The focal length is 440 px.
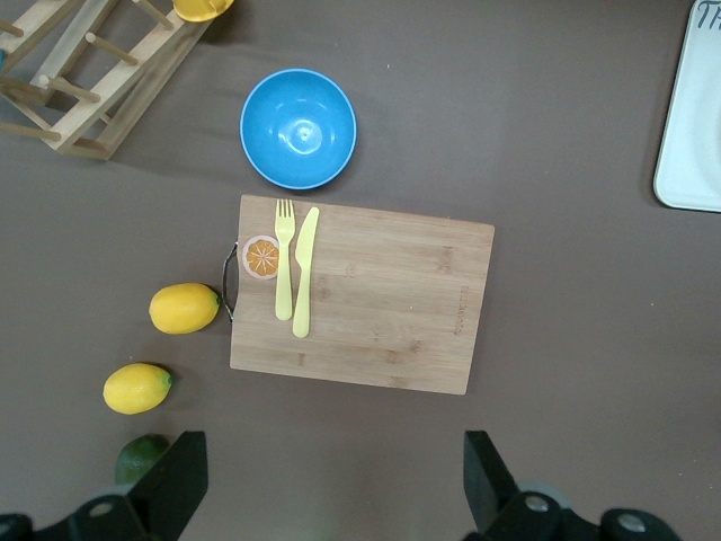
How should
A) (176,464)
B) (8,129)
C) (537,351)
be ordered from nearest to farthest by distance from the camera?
(176,464) → (8,129) → (537,351)

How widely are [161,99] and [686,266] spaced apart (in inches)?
28.57

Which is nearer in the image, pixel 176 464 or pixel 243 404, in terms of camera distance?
pixel 176 464

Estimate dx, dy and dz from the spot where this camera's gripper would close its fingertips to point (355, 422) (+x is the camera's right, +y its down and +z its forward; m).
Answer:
(-0.002, 0.147, 0.458)

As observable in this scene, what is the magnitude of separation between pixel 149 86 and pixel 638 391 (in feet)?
2.523

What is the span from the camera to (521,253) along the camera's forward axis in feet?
1.915

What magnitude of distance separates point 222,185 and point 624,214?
0.531 m

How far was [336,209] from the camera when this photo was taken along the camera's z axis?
1.839 ft

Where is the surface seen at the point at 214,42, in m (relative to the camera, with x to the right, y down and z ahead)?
(-0.185, -0.288, 0.535)

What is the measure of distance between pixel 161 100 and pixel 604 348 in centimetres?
67.6

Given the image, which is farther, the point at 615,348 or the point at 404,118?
the point at 615,348

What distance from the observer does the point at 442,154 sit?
0.561 m

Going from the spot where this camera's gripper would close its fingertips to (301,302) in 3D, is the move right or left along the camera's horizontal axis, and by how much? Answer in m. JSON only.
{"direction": "left", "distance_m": 0.073}

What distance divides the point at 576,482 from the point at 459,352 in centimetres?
27.8

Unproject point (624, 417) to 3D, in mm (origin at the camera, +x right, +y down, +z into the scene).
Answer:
(376, 205, 625)

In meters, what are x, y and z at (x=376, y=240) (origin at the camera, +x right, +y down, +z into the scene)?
(0.016, -0.045, 0.568)

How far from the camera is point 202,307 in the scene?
549 millimetres

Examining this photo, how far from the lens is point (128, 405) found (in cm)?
55.7

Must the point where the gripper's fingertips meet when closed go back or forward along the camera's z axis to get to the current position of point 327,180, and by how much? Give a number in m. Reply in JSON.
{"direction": "forward", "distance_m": 0.352}

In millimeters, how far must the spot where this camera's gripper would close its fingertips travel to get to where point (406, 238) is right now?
423

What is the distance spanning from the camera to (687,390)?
618mm

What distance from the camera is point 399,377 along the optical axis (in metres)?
0.601

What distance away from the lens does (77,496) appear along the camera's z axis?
25.13 inches

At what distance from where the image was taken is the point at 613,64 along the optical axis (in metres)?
0.544

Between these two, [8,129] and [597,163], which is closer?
[8,129]

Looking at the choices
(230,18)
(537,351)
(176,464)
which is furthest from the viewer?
(537,351)

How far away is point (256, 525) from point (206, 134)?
1.848ft
